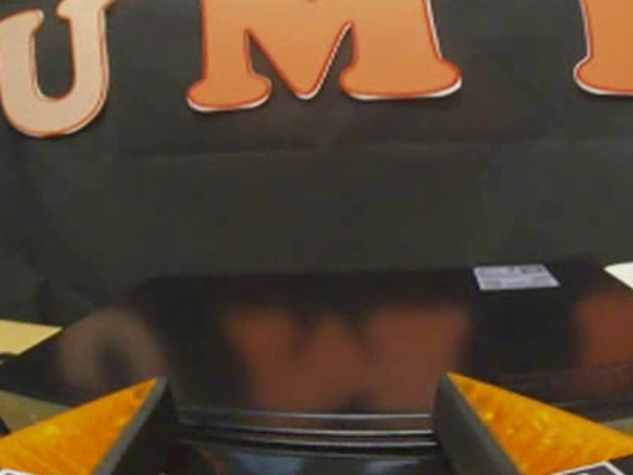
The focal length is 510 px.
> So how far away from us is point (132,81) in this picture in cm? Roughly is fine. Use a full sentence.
Point (132,81) has a depth from the camera of 72 cm.
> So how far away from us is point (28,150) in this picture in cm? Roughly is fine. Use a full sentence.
Point (28,150) has a depth from the camera of 78 cm.
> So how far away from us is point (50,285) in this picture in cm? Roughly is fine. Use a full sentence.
Point (50,285) has a depth from the camera of 84 cm.
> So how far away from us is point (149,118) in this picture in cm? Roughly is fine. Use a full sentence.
Point (149,118) has a depth from the camera of 73 cm.
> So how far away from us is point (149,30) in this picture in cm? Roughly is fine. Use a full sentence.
Point (149,30) has a depth from the camera of 70 cm.
